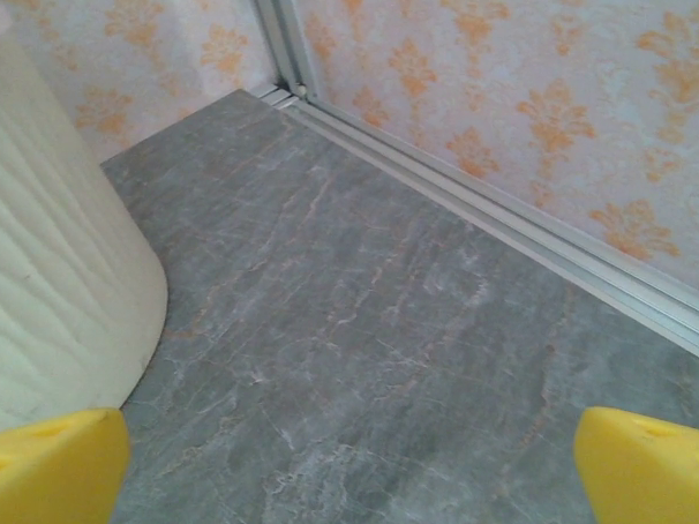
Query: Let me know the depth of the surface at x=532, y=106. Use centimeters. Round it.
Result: Roughly 31 centimeters
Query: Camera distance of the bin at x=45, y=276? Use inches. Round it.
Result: Roughly 8 inches
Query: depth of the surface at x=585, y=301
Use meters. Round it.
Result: Roughly 0.24 meters
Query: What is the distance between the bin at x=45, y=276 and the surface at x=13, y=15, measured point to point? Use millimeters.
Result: Roughly 318 millimeters
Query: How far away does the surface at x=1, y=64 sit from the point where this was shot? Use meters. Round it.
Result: Roughly 0.18 meters
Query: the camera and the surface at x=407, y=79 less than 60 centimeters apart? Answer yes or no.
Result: Yes
